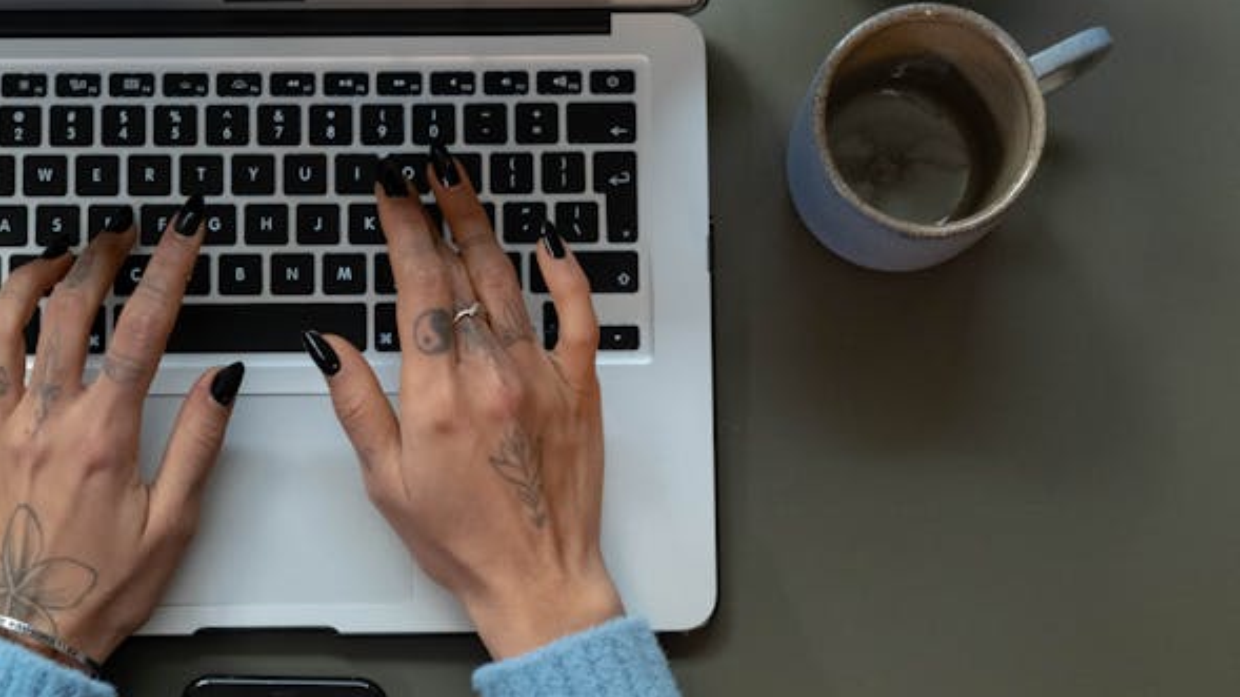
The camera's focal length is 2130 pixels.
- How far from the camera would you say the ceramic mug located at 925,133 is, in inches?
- Roughly 30.5 inches.
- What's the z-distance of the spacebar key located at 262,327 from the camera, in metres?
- The camera is 0.767 metres from the spacebar key located at 262,327.
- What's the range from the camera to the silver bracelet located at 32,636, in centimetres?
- It's roughly 74.2 centimetres from the lens.
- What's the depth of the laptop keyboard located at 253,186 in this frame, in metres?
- The laptop keyboard located at 253,186 sits about 0.772 metres away.
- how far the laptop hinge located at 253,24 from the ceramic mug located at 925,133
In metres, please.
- About 0.248 metres apart.
